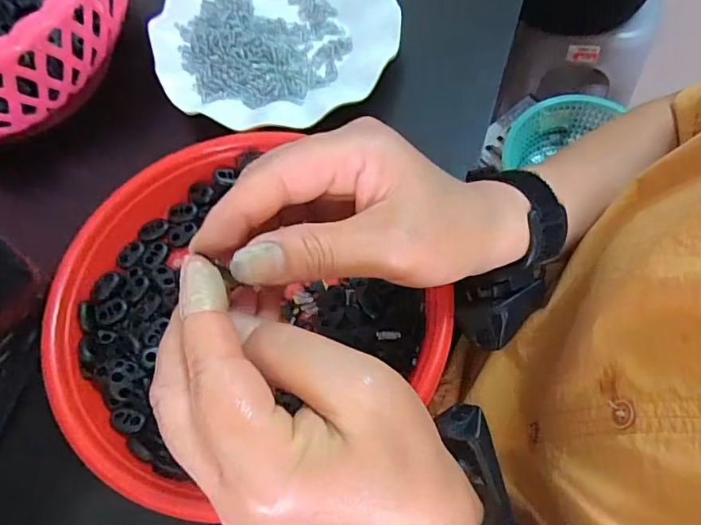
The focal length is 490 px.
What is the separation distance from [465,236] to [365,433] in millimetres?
102

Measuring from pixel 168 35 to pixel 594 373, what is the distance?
1.260 feet

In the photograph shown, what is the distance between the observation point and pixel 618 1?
88.0cm

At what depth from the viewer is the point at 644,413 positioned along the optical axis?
198 mm

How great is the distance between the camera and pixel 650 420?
0.20 metres

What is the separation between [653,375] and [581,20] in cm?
91.9

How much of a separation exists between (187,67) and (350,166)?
0.25 meters

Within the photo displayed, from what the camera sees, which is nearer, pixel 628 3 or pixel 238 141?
pixel 238 141

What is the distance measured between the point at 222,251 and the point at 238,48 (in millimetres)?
259

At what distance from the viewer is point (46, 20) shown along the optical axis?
0.31m

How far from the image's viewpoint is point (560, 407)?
0.25 meters

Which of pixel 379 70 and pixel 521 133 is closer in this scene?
pixel 379 70

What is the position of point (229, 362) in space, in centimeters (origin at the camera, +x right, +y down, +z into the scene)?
(-4.0, 3.4, 16.6)

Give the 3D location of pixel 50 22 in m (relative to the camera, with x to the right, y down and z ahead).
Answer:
(-0.167, -0.133, 0.313)

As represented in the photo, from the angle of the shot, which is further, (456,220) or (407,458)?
(456,220)

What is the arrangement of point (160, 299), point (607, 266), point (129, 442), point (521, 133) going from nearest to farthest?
1. point (607, 266)
2. point (129, 442)
3. point (160, 299)
4. point (521, 133)

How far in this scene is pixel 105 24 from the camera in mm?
361

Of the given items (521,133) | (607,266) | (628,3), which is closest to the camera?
(607,266)

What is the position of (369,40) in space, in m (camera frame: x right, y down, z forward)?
(0.017, -0.165, 0.393)

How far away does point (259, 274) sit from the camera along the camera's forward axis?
19.8 centimetres

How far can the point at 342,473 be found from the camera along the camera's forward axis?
0.506 ft

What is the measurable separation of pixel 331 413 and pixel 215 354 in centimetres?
4.4

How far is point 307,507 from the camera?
154 mm
